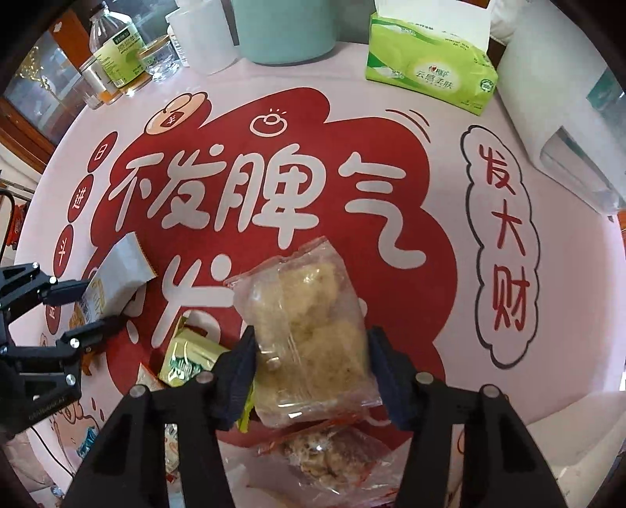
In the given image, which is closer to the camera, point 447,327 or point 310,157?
point 447,327

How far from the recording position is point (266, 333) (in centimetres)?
11.1

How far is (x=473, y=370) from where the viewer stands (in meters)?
0.124

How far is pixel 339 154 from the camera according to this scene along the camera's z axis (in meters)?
0.159

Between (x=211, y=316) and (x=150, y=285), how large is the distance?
0.190 feet

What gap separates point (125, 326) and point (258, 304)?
12.3cm

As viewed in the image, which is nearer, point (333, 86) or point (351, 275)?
point (351, 275)

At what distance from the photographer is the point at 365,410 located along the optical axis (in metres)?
0.122

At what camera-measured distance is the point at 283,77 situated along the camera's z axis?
184mm

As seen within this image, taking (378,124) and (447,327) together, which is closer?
(447,327)

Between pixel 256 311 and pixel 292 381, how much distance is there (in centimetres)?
3.9

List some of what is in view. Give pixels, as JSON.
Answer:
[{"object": "canister", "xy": [285, 35]}, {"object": "tissue box", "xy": [426, 74]}]

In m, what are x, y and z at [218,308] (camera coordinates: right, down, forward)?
(-0.060, 0.025, 0.140)

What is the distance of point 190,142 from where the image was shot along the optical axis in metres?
0.170

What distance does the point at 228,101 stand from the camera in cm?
17.9

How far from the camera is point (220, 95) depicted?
0.183 m

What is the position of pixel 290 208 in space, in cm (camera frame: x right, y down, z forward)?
(-1.5, -3.9, 15.1)

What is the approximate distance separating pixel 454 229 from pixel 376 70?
0.535 feet
